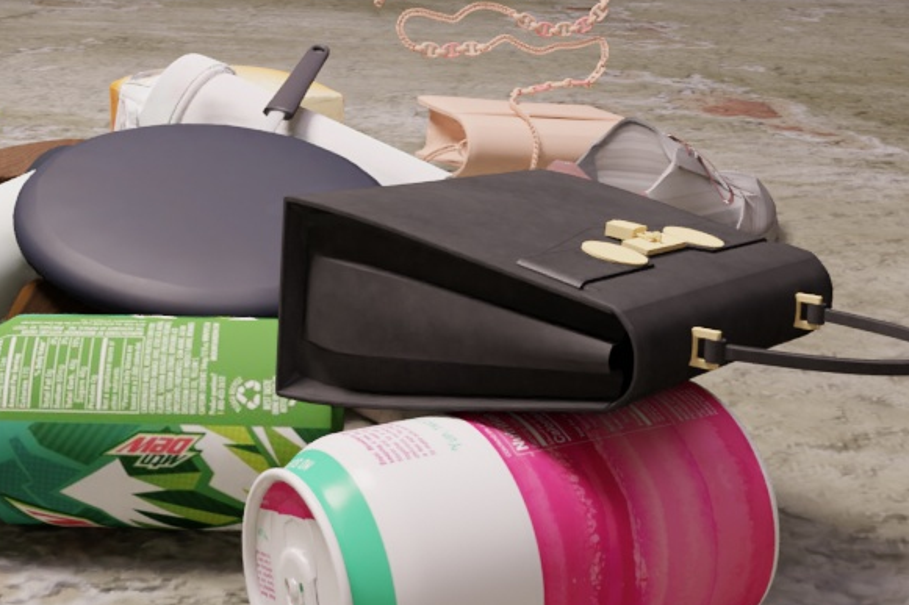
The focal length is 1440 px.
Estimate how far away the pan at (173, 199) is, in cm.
80.0
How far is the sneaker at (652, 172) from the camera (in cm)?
93.9
